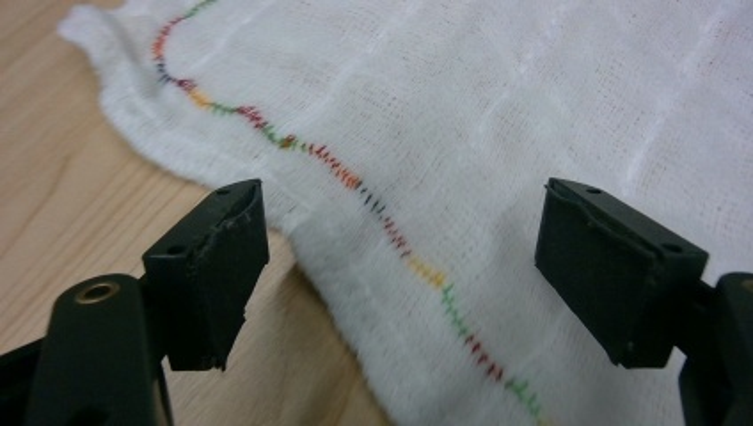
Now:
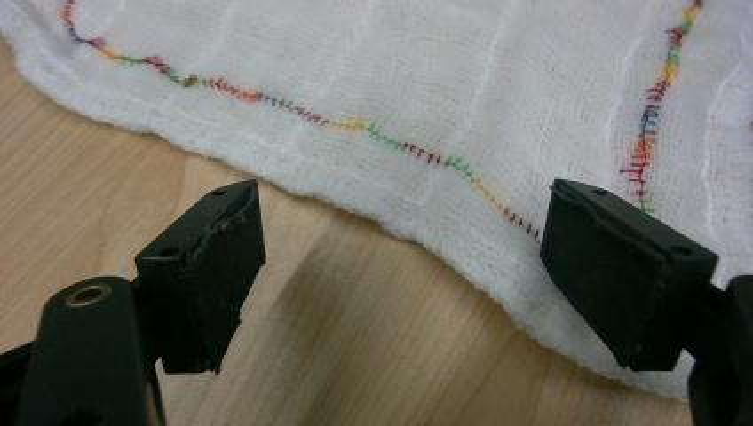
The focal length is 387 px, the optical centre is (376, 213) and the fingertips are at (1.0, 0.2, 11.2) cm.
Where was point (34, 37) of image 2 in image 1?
[123, 72]
